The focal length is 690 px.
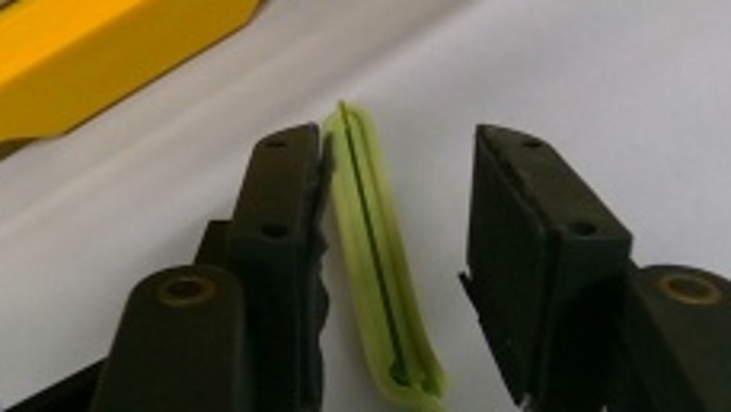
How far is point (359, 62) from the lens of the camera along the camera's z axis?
0.145m

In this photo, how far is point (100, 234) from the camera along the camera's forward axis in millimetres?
133

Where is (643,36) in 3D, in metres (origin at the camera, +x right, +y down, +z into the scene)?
(0.058, -0.036, 0.145)

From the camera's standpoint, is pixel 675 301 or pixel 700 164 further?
pixel 700 164

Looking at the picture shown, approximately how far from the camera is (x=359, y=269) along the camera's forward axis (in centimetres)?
12.1

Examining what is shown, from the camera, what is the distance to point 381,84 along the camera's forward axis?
0.143m

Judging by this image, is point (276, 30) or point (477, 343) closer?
point (477, 343)

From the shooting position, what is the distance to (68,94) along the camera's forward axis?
0.438 feet

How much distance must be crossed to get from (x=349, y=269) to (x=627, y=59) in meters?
0.073

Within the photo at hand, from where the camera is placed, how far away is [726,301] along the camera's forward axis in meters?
0.072

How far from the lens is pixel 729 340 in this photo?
0.066 m

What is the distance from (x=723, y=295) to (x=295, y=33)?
103 millimetres

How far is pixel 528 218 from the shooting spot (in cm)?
8.1

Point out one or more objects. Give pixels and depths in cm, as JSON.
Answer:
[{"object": "green strip", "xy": [387, 266], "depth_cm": 12.2}]

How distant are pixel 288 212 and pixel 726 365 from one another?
0.158ft

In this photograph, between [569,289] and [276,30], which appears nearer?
[569,289]

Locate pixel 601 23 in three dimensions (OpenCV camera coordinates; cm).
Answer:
(5.0, -3.9, 14.6)
